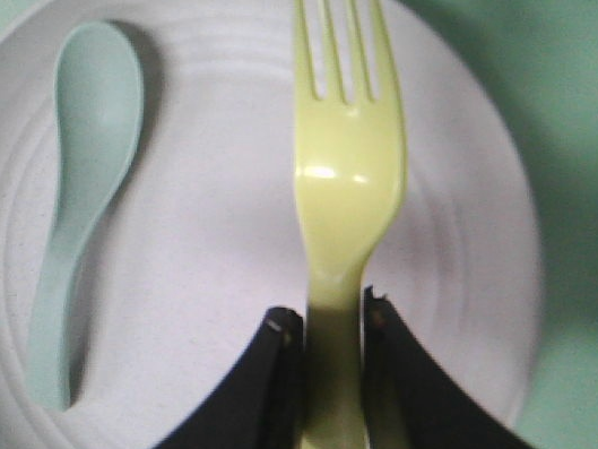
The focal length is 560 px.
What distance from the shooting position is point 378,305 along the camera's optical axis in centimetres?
11.2

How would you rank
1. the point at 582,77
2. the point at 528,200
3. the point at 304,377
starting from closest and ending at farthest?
the point at 304,377
the point at 528,200
the point at 582,77

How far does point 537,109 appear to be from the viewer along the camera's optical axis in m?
0.191

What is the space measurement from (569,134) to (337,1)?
92 mm

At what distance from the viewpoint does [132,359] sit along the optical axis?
0.739 ft

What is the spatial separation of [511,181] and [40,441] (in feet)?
0.658

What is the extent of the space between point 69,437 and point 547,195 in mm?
204

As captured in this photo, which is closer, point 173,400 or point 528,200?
point 528,200

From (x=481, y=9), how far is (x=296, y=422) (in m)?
0.157

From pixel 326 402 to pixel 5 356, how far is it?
170mm

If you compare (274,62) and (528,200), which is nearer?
(528,200)

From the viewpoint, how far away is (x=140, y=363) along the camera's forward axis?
22.5 centimetres

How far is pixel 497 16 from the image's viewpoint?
7.48 inches

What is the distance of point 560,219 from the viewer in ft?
0.634

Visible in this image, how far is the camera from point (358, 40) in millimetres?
124

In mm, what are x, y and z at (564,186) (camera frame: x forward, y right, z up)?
(192, 93, 13)

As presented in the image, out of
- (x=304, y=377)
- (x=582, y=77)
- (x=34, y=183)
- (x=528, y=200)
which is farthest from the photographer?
(x=34, y=183)

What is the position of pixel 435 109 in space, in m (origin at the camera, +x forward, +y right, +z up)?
(0.186, 0.046, 0.039)

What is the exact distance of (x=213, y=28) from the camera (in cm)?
20.4

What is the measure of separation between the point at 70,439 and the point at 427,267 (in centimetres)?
15.5

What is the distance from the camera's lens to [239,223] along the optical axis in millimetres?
213

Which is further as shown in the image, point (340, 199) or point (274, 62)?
point (274, 62)

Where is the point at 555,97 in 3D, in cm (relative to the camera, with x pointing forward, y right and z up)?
(19.0, 8.9, 4.4)
